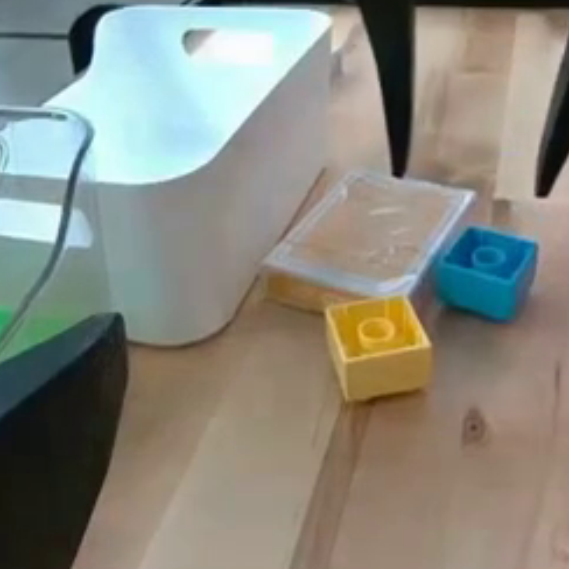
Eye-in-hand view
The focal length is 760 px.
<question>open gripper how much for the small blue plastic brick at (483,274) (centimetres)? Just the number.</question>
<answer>3.7</answer>
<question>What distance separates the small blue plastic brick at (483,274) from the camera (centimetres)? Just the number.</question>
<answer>30.0</answer>
